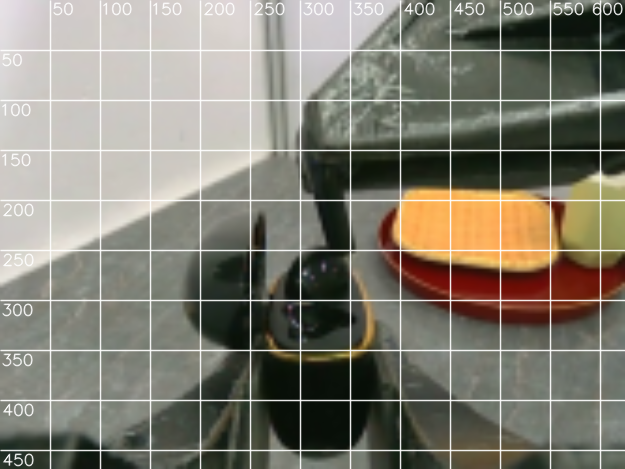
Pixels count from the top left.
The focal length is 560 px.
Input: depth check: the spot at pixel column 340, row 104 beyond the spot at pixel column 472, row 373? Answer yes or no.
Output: no
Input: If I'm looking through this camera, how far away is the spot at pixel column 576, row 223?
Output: 63 centimetres
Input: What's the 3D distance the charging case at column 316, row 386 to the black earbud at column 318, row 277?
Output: 3 centimetres
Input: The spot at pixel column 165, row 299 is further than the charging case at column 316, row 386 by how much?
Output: 52 centimetres
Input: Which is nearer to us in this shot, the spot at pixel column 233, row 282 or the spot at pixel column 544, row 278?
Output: the spot at pixel column 233, row 282
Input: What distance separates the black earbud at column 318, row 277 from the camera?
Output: 12 centimetres
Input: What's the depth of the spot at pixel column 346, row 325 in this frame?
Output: 11 centimetres
